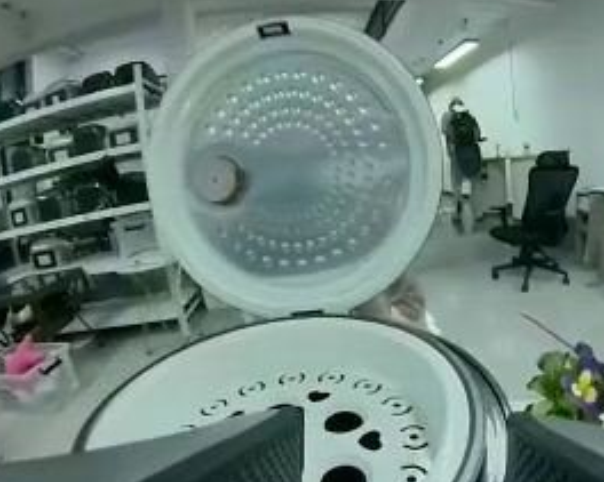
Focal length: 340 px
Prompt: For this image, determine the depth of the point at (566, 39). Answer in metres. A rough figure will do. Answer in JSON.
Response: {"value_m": 2.5}

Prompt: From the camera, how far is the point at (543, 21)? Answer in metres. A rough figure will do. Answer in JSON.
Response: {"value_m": 2.7}

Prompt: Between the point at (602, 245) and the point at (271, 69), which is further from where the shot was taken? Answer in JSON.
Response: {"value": "point at (602, 245)"}

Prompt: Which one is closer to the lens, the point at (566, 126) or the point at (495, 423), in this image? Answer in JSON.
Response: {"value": "point at (495, 423)"}

